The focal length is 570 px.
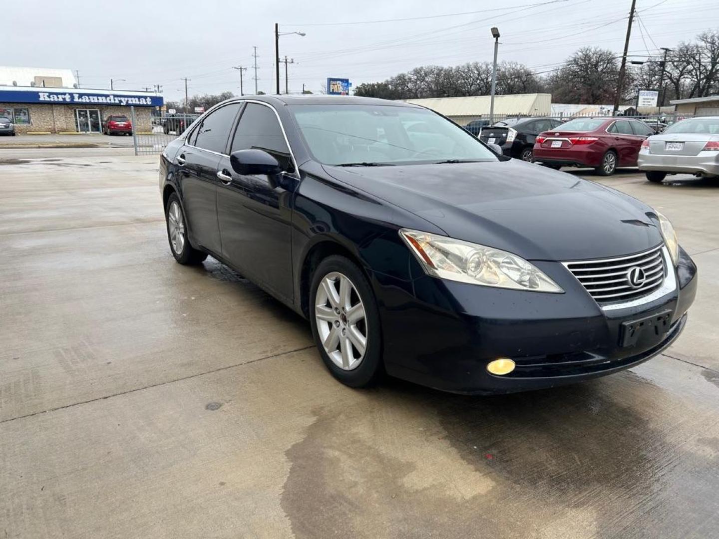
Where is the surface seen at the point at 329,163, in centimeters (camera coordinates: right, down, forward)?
(-18, -65, 348)

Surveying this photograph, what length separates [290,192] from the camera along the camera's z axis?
347cm

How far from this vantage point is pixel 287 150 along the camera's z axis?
12.0ft

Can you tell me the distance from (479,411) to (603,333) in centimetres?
80

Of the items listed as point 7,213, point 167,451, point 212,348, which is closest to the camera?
point 167,451

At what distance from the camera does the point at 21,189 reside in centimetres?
1148

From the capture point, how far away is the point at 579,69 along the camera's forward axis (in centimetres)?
7788

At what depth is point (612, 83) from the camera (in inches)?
3007

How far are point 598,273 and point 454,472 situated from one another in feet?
3.59

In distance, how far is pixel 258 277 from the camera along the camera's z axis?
4.05m

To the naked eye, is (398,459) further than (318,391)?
No

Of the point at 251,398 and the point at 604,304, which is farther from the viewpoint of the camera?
the point at 251,398

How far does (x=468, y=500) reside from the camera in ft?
7.50

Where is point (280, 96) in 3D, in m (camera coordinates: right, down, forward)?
(-0.60, -1.30, 4.30)

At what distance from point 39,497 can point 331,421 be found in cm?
127

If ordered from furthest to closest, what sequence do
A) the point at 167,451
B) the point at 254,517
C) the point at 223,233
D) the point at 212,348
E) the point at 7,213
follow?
the point at 7,213
the point at 223,233
the point at 212,348
the point at 167,451
the point at 254,517

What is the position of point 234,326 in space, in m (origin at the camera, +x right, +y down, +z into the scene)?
(-0.89, 0.41, 4.09)

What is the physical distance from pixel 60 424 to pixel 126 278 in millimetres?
2634

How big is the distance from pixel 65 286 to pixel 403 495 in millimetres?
3889

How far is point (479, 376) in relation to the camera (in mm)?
2479

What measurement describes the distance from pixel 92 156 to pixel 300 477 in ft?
76.2

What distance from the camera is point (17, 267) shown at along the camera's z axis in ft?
18.2

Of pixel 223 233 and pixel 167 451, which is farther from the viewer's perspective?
pixel 223 233
